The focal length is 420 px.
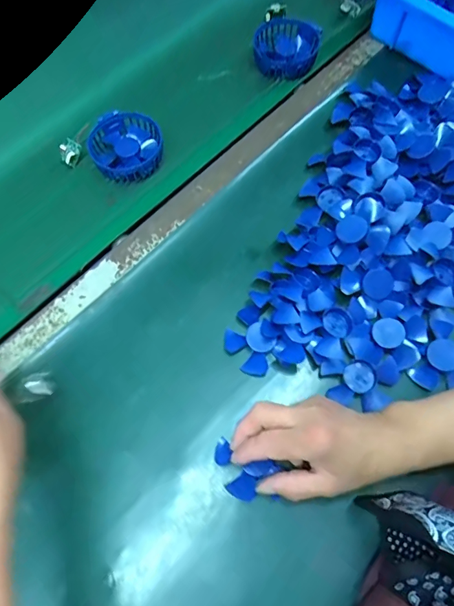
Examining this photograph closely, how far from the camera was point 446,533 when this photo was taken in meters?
0.27

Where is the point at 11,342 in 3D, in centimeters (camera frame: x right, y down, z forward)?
(-22.4, 4.1, 44.0)

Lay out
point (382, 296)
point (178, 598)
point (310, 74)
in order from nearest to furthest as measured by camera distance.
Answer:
point (178, 598), point (382, 296), point (310, 74)

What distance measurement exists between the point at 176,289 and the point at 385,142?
0.29 m

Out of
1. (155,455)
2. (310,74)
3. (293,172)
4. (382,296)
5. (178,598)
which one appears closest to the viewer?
(178,598)

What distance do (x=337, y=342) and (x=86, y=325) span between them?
0.836 ft

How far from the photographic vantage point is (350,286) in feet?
1.46

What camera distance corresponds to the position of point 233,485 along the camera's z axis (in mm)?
374

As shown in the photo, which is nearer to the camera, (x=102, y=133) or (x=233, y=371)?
(x=233, y=371)

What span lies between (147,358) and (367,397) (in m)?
0.22

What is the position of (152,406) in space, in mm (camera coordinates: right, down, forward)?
(-73, 101, 414)

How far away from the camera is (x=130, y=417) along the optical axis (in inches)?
16.05

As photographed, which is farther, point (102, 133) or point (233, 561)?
point (102, 133)

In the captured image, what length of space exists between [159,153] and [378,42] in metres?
0.37

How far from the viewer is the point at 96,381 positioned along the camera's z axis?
0.41 meters

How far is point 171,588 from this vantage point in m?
0.35

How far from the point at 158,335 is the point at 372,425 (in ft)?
0.73

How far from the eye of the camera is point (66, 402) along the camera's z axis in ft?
1.31

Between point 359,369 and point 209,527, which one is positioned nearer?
point 209,527

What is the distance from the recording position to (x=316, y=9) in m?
0.72

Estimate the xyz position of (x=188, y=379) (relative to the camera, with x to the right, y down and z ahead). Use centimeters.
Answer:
(-3.9, 7.7, 42.5)

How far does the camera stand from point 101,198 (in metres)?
0.51

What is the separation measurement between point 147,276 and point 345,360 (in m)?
0.23
